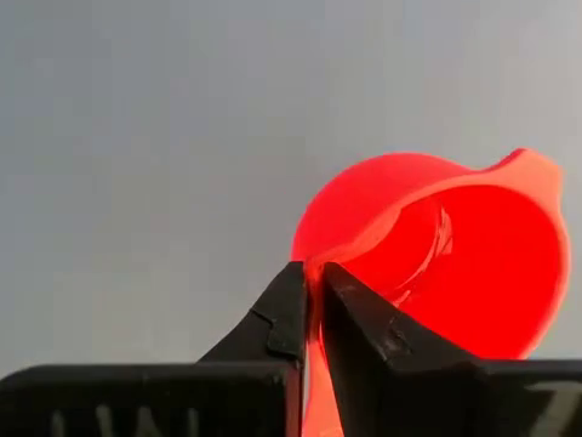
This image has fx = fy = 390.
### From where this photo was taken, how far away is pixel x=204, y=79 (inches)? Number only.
8.9

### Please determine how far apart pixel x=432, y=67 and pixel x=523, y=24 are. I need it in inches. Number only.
3.0

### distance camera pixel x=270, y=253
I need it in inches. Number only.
9.8

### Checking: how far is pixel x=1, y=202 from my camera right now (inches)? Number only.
8.3

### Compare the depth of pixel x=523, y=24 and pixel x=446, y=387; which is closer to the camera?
pixel x=446, y=387

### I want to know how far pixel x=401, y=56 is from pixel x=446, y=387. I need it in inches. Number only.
9.8

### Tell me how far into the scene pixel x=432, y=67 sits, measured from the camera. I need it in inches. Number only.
10.1

